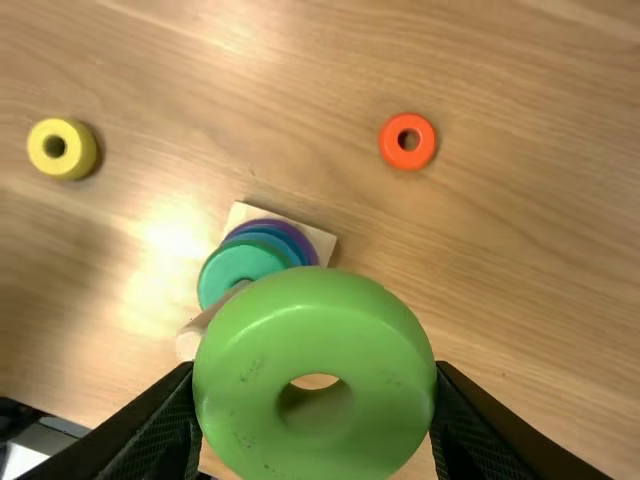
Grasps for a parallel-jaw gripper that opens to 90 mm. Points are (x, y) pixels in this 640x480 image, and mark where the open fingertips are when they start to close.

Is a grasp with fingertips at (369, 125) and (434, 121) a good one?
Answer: Yes

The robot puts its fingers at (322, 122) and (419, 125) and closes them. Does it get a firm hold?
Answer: No

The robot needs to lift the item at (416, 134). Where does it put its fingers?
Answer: [[378, 112], [430, 177]]

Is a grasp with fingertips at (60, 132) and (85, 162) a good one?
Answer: No

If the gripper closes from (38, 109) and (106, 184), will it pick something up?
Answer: Yes

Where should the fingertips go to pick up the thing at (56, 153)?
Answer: [[62, 192], [77, 108]]

